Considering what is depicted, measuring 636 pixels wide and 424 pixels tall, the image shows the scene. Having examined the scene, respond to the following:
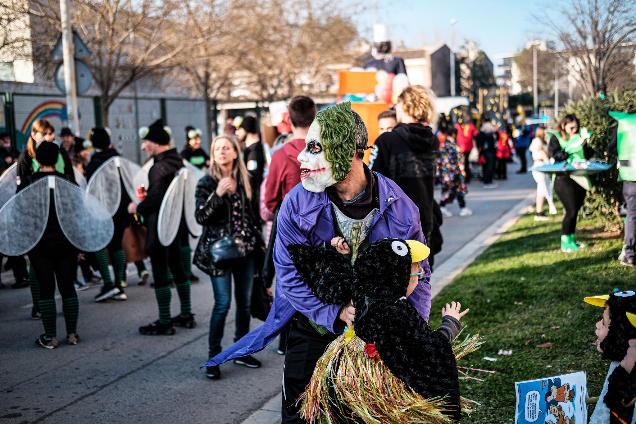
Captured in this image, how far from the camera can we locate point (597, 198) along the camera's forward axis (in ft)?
28.4

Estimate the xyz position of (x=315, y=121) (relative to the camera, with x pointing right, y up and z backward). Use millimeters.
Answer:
(-9, 393, -2615)

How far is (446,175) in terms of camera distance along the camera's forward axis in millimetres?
11344

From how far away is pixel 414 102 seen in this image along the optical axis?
4.88 metres

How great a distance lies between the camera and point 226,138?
5.02m

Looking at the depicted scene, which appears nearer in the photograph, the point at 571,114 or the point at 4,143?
the point at 571,114

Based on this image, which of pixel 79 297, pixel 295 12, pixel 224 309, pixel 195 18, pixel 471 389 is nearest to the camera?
pixel 471 389

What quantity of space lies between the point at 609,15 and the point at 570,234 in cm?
417

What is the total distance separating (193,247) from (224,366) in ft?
19.2

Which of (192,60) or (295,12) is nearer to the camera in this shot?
(192,60)

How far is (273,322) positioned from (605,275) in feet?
16.3

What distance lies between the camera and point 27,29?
39.2 feet

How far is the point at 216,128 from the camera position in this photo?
21000 mm

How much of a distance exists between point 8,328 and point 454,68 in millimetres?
42602

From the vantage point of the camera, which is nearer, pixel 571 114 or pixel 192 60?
pixel 571 114

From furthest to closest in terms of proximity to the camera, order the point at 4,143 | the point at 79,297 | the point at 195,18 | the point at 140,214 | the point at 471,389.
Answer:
the point at 195,18 > the point at 4,143 > the point at 79,297 > the point at 140,214 > the point at 471,389

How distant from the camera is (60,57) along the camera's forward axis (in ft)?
35.2

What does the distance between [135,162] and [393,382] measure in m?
18.8

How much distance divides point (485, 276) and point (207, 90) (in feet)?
53.7

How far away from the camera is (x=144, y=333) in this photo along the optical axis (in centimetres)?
586

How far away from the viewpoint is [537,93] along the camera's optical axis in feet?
248

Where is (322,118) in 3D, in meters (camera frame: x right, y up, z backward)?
(0.02, 0.40, -2.59)

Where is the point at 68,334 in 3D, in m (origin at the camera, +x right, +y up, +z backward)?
(-2.33, -1.14, -5.62)
